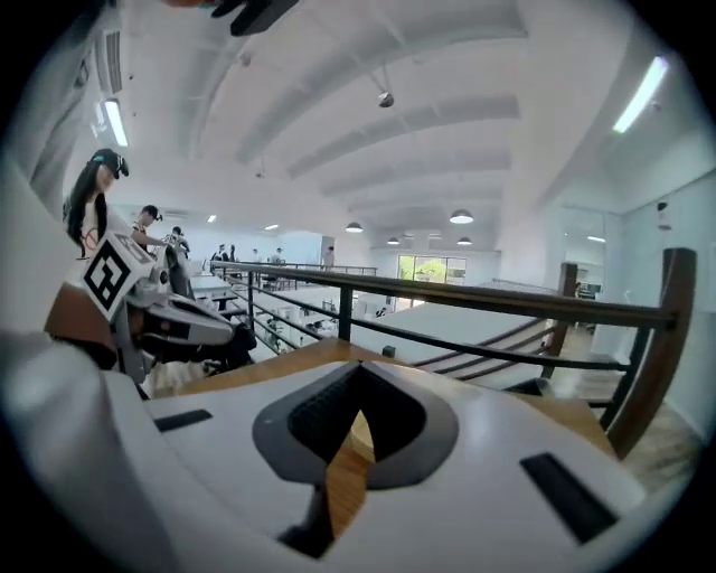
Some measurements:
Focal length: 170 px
Query: Determine whether the metal railing at column 470, row 296 or the surface at column 499, row 205 is closer to the camera.
Result: the metal railing at column 470, row 296
Query: How far off is the surface at column 411, row 296 from whoever took this picture? I need it in feet. No need to be exact. Say it as you would aloud.
Result: two feet
Query: Is the surface at column 223, row 234 located more distant from the camera compared to the surface at column 365, row 312? Reply YES or NO.
Result: NO
Query: Which of the surface at column 506, row 304 and the surface at column 488, row 205 is at the greater distance from the camera?
Result: the surface at column 488, row 205
